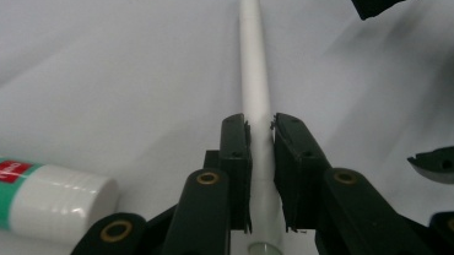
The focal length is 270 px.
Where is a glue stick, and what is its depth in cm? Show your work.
Position in the image: (43, 201)
Endpoints: (33, 237), (46, 165)
Apparent size = sqrt((46 - 33)^2 + (237 - 165)^2) = 73 px
True size: about 2.5 cm
Distance = focal length * true size / apparent size = 270 * 2.5 / 73 = 9.2 cm
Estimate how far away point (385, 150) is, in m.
0.14
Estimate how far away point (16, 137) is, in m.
0.12
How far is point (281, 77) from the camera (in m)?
0.15
